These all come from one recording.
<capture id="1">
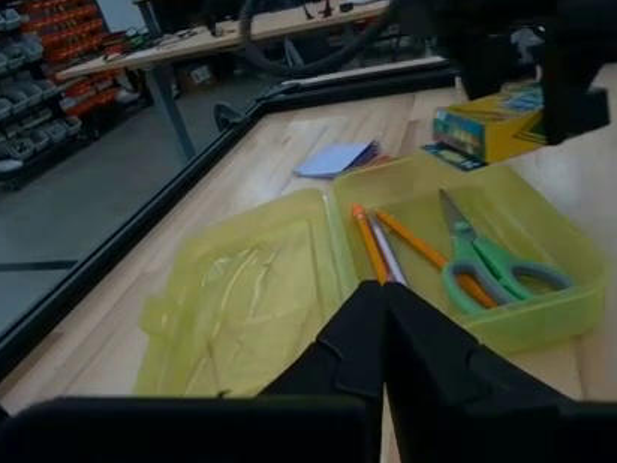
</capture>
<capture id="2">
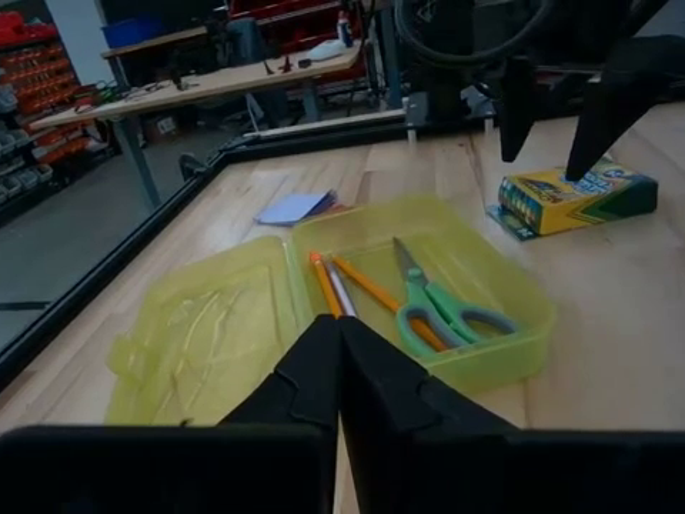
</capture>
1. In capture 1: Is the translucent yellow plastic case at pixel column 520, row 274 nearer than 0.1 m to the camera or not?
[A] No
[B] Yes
A
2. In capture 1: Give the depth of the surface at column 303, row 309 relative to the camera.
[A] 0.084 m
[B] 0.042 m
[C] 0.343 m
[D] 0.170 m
C
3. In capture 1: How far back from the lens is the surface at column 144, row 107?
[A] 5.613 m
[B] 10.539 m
A
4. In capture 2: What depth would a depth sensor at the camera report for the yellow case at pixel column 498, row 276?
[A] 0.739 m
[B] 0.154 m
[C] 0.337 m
C
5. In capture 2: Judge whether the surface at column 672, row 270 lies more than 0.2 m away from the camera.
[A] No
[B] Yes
B
